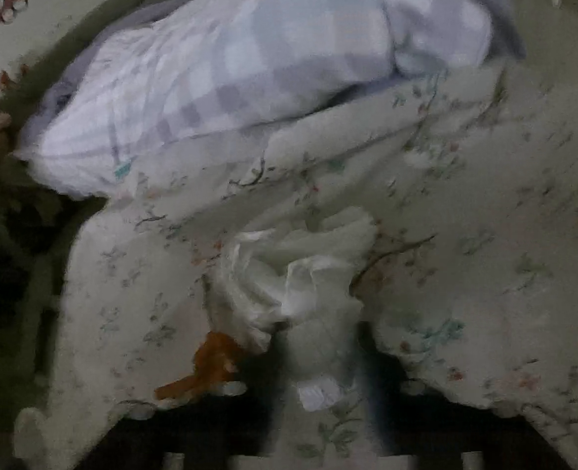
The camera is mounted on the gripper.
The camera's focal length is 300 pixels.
Prompt: What's the range from the camera to the crumpled white tissue at [301, 273]? Report lengths in m. Roughly is fine.
Response: 0.12 m

Prompt: What's the range from the camera to the spot at [304, 244]? Report lengths in m. Roughly is fine.
Response: 0.14 m

Prompt: What's the range from the camera to the spot at [294, 325]? Report lengths in m. Roughly is fine.
Response: 0.11 m

